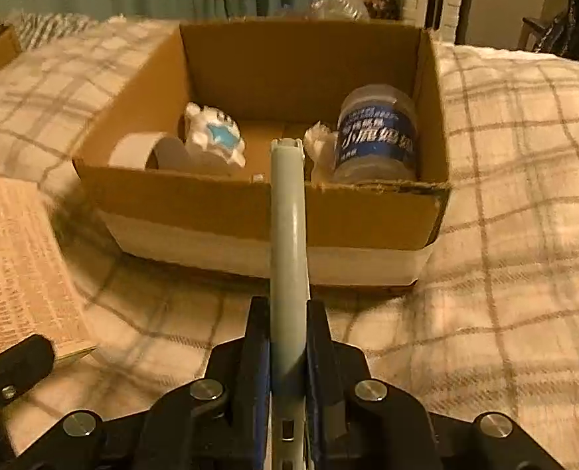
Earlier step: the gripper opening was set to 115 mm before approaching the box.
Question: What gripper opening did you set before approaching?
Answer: The gripper opening was set to 115 mm.

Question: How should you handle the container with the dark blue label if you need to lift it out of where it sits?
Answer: Grip it gently around its sides and lift it straight up so it doesn't knock the things beside it.

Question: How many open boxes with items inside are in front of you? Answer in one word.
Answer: One

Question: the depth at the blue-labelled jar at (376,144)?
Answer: 0.260 m

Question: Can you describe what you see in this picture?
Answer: An open box holding a few small items sits on a checked cloth, with a long grey-green strip in front of it and black gripper parts at the bottom.

